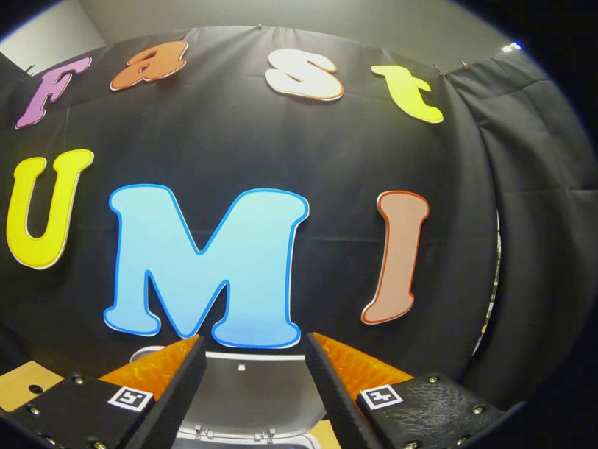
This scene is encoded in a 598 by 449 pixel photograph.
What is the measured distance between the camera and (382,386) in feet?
0.237

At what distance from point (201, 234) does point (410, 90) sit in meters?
0.676

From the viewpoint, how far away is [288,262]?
1.165 feet

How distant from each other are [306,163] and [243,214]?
0.149 meters

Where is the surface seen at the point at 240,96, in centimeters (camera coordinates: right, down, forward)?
(-10.1, -29.2, 39.2)

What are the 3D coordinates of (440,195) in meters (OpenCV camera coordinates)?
(0.333, -0.079, 0.473)

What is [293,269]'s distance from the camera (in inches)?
14.15

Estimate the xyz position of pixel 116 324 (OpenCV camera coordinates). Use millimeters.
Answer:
(-304, 195, 276)

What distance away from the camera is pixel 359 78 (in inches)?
18.68

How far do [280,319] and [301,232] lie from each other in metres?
0.159

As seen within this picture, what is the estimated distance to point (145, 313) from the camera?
29.1 centimetres

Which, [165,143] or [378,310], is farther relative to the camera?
[378,310]

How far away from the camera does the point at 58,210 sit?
10.59 inches

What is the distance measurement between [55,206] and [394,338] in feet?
2.572

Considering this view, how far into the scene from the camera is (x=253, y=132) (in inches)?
15.08

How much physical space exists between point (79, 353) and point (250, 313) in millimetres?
430

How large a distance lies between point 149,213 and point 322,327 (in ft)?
1.190

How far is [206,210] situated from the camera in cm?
34.2

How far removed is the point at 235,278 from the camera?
32.9cm

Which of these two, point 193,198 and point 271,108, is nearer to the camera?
point 193,198

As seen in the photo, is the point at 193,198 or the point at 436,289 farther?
the point at 436,289
